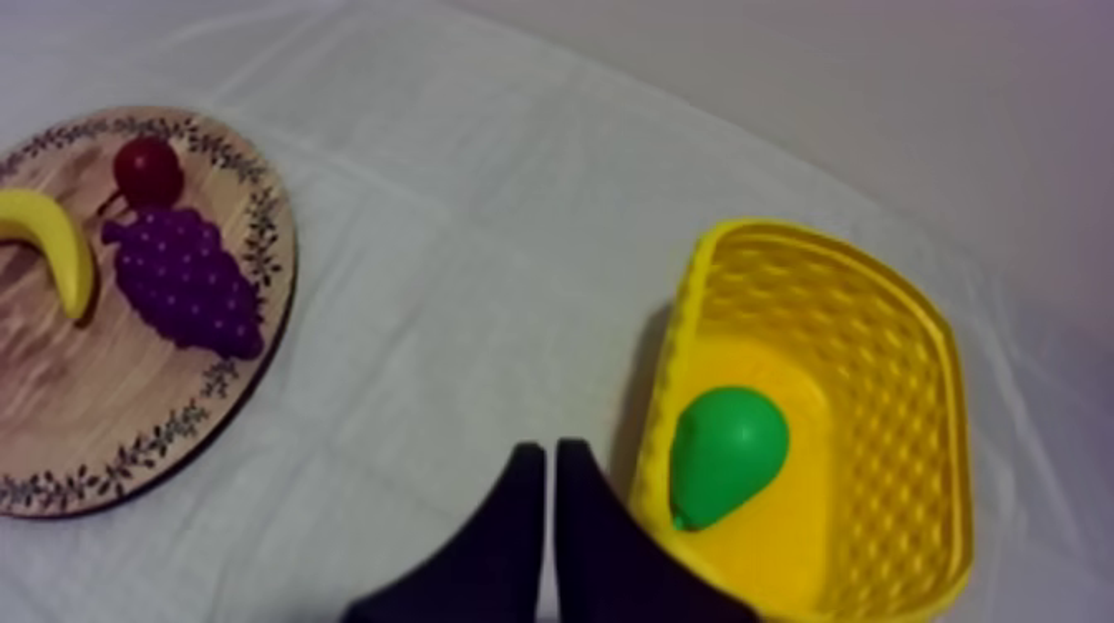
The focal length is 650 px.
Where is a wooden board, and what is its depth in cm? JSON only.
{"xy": [101, 398], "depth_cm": 27.8}
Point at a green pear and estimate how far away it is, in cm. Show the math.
Pixel: (728, 451)
Edges: (730, 386), (730, 512)
Span in the image = 512 − 386 = 126 px
True span ≈ 6.8 cm
Depth = focal length × true span ÷ span in the image = 650 × 6.8 ÷ 126 = 35.1 cm
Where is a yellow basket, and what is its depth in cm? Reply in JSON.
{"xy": [879, 381], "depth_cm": 37.4}
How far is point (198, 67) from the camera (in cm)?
42.4
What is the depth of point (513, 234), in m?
0.41
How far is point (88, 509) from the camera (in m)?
0.24
